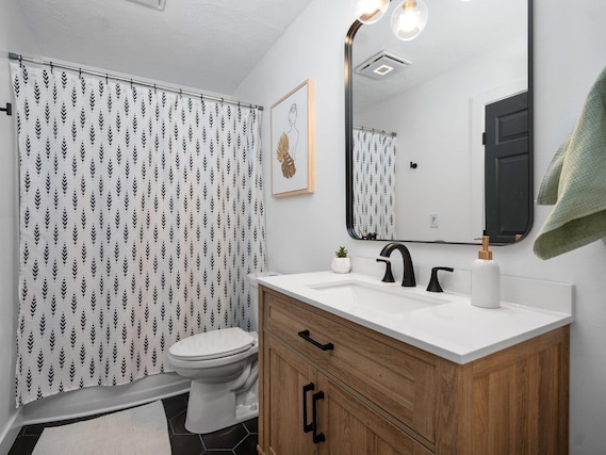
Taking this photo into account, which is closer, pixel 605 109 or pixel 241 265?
pixel 605 109

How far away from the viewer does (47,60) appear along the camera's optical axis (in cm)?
227

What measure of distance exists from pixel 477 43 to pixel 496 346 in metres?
0.94

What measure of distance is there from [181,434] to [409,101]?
1.96 metres

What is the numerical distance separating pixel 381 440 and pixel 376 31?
152 centimetres

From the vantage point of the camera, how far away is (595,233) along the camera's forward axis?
665 mm

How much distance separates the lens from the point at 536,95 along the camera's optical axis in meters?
0.90

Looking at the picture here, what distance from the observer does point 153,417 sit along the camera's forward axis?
181 cm

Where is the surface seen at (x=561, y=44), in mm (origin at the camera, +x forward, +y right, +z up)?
(857, 682, 484)

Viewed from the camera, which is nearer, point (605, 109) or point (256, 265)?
point (605, 109)

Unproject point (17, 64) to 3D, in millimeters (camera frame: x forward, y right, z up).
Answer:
(1623, -1507, 859)

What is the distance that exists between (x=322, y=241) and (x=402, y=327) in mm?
1035

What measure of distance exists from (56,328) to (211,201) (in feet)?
3.75

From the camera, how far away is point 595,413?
81 centimetres

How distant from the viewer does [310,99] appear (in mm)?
1778

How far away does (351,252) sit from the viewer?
5.05 feet

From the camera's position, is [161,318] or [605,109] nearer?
[605,109]

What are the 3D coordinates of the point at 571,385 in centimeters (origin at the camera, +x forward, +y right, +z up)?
(85, 70, -41)

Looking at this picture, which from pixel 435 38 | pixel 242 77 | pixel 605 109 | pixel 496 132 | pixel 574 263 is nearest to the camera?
pixel 605 109

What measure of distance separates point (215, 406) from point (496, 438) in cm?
147

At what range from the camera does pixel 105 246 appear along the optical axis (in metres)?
1.85

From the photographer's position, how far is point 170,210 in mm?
2020

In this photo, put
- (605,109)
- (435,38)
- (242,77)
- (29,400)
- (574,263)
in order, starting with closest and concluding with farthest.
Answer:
(605,109)
(574,263)
(435,38)
(29,400)
(242,77)
